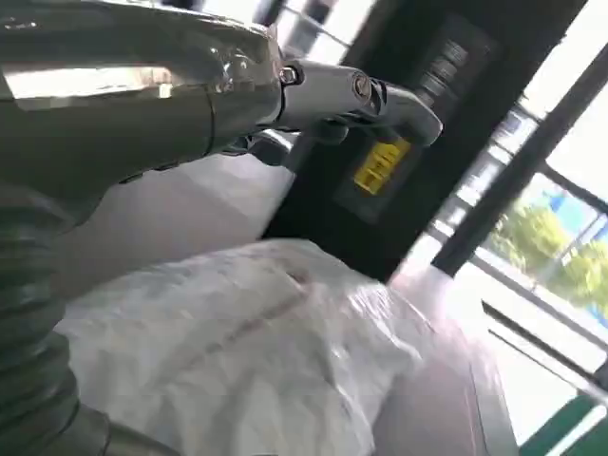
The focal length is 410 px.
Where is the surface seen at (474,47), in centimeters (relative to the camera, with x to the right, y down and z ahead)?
(11.4, -12.0, 26.8)

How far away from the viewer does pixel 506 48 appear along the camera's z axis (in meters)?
0.263

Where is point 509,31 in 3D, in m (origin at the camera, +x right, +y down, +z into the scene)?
(0.134, -0.128, 0.260)

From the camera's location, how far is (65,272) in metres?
0.225

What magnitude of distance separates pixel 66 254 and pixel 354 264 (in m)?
0.208

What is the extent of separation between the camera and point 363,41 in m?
0.288

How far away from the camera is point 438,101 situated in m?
0.285

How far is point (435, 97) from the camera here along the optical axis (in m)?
0.285

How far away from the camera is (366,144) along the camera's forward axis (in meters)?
0.312

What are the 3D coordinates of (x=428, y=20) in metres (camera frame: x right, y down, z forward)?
(0.084, -0.139, 0.271)

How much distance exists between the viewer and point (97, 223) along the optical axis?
0.273 meters

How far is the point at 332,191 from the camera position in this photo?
0.332 metres

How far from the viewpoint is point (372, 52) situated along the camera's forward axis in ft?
0.945
